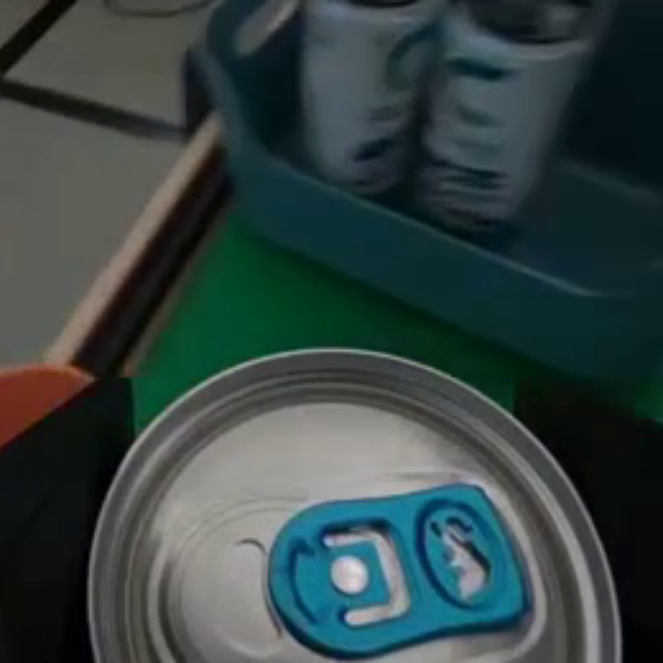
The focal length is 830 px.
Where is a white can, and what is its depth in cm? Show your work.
Pixel: (518, 19)
Opposite edges: (435, 89), (563, 112)
Size in pixels = √((563 - 435)² + (112 - 89)²) = 130 px
True size ≈ 5.4 cm
Depth = focal length × true size / size in pixels = 830 × 5.4 / 130 = 34.5 cm
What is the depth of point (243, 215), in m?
0.47
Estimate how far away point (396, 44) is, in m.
0.35
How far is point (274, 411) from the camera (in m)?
0.10
